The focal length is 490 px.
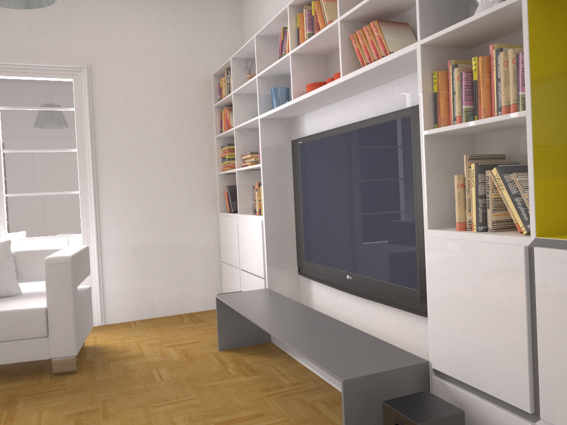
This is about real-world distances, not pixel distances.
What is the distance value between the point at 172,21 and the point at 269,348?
3.37 metres

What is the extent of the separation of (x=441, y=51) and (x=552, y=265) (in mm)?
1060

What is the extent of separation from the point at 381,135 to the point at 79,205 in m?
3.22

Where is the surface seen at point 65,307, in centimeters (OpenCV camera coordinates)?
(-152, 73, 341)

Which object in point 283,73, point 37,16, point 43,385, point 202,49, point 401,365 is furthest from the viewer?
point 202,49

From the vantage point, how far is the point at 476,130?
6.68 ft

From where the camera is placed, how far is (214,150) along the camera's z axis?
17.0ft

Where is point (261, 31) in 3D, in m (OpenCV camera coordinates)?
(-0.18, -1.34, 3.83)

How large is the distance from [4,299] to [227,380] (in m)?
1.84

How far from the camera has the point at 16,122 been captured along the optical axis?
451 centimetres

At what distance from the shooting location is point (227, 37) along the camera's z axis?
524 centimetres

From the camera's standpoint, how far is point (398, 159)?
2616 mm

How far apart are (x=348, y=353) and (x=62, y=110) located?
372 centimetres

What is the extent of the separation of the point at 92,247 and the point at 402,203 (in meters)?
3.27

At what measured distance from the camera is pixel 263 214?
13.0 ft

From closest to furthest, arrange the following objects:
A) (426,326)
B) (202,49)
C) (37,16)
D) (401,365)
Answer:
(401,365)
(426,326)
(37,16)
(202,49)

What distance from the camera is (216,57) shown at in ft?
17.1

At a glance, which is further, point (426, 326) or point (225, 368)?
point (225, 368)

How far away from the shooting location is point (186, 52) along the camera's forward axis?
5075 millimetres

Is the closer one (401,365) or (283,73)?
(401,365)

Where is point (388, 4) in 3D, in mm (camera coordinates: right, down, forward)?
(535, -1011, 2505)

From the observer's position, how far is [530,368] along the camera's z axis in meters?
1.66
